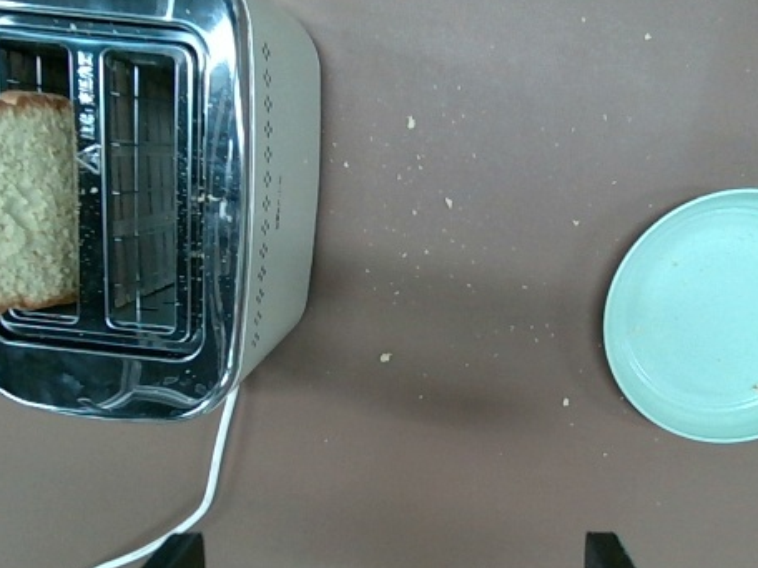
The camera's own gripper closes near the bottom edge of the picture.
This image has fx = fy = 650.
**Question:** in gripper frame, up/down to the toaster? Round it.
**Answer:** Up 6 inches

**Question:** Does reaching the pale mint-green plate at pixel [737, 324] mean moving the hand left or right?
**Answer:** Right

**Question:** Is the toaster found on the right side of the jaws from the camera's view? True or false?
**Answer:** False

